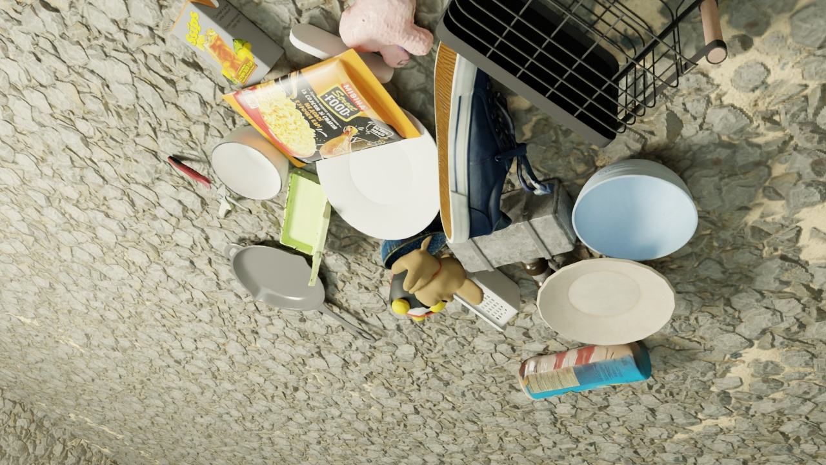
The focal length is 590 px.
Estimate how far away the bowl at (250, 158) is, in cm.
90.3
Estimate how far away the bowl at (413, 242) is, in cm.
93.1
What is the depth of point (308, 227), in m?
0.96
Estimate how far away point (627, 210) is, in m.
0.73
